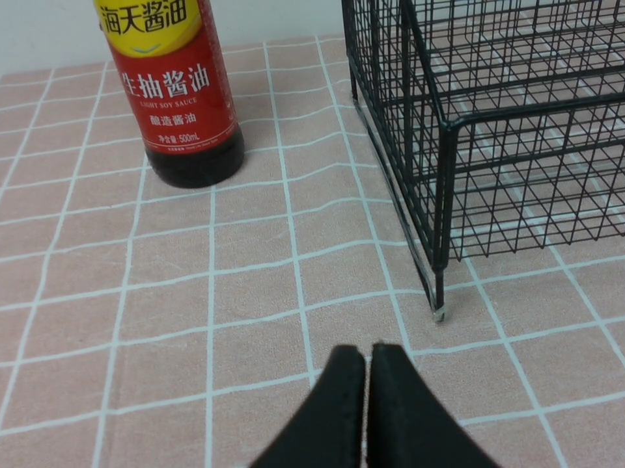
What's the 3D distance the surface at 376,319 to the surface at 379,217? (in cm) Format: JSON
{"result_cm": 8.9}

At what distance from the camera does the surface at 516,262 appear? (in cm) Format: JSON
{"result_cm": 34.7}

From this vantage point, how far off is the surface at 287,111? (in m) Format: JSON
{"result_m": 0.507}

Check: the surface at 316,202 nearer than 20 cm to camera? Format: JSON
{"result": false}

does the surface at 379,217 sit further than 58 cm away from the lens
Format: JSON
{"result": false}

